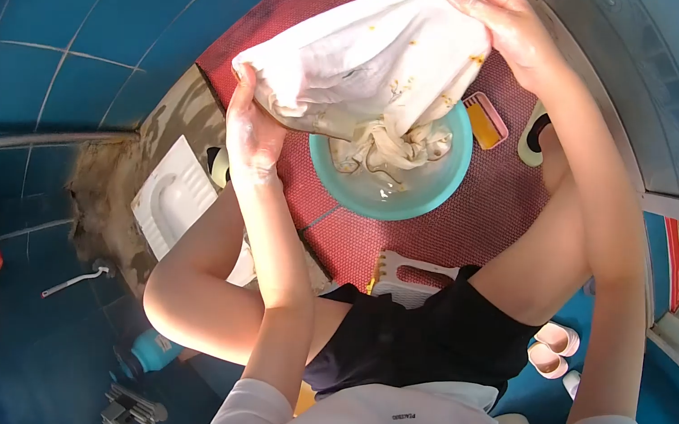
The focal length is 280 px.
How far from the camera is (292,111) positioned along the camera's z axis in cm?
29.0

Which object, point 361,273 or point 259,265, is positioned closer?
point 259,265

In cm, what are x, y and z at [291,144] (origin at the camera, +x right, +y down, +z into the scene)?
(-12.8, -18.1, 72.2)

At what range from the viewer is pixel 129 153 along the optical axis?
80.4 centimetres

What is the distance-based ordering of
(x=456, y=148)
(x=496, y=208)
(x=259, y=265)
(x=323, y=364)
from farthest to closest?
1. (x=496, y=208)
2. (x=456, y=148)
3. (x=323, y=364)
4. (x=259, y=265)

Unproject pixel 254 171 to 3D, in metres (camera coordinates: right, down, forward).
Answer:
(-0.092, -0.044, 0.287)

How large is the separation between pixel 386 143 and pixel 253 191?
310 millimetres

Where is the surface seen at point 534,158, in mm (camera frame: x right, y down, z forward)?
(483, -134, 556)

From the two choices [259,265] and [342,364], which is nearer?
[259,265]

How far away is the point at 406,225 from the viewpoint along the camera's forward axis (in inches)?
27.20

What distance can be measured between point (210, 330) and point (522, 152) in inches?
28.92

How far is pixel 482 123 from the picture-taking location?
1.893 ft

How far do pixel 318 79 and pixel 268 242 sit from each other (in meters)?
0.195

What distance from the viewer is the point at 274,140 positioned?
0.288 metres

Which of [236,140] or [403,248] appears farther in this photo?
[403,248]

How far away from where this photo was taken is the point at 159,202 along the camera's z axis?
870mm

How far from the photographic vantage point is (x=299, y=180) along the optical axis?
0.730 m

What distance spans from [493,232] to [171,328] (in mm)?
722

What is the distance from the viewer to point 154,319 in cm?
29.9

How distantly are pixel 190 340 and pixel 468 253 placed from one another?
0.654 metres

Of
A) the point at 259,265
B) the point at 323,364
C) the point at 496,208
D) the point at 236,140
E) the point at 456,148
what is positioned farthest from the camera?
the point at 496,208

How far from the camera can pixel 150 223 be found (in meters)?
0.831

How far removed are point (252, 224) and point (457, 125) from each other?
44.6 cm
